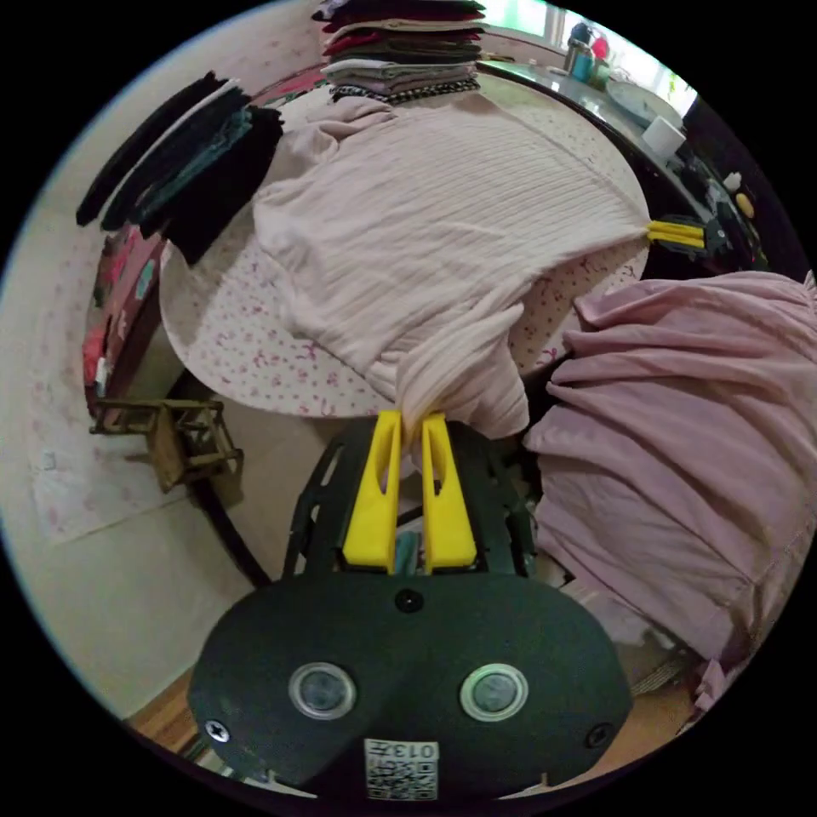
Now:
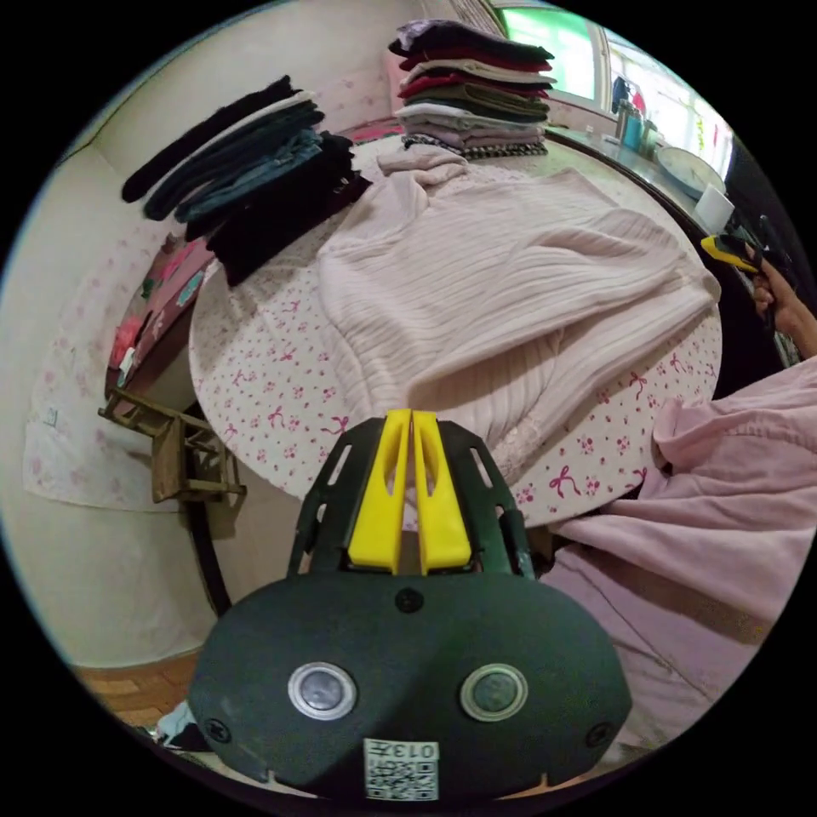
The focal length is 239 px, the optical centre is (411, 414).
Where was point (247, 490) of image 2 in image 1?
[243, 452]
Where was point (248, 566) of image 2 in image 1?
[265, 524]
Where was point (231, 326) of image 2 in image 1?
[200, 299]
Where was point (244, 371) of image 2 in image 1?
[224, 332]
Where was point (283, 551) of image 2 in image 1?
[290, 497]
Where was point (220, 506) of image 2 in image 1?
[223, 476]
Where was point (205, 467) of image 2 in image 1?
[199, 444]
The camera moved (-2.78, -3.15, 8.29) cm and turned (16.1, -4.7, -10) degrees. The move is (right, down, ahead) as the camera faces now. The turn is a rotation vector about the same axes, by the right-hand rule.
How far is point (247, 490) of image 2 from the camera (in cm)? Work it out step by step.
Match in image 1: (243, 452)
Lens distortion: too large to triangulate
Depth ≈ 111.8 cm
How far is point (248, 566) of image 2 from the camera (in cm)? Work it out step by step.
Match in image 1: (265, 524)
Lens distortion: too large to triangulate
Depth ≈ 101.3 cm
